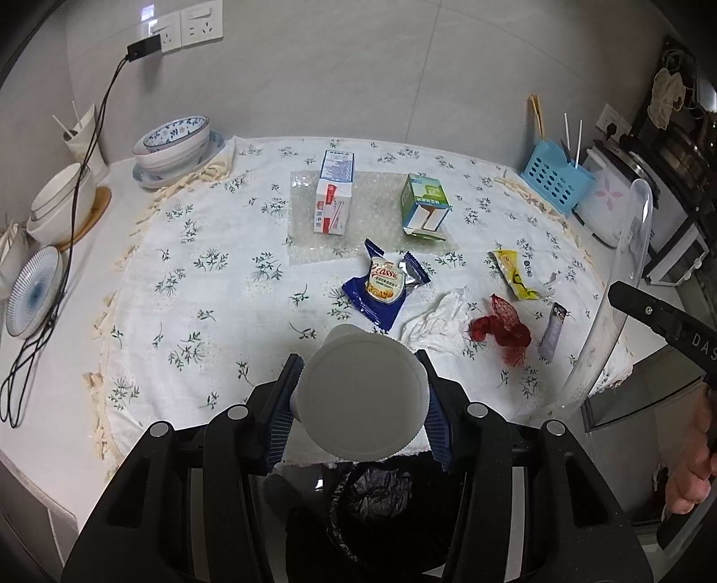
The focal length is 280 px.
Is the spot at pixel (370, 477) nearer the camera than the spot at pixel (236, 280) is?

no

The spot at pixel (327, 157) or the spot at pixel (550, 189): which one is farther away from the camera?

spot at pixel (550, 189)

Report the depth value at the spot at pixel (372, 108). Give it in centimeters. Digits only.

46.8

Please report the distance between the lens and the spot at pixel (241, 356). Give it in centimeters. Digits only.

25.8

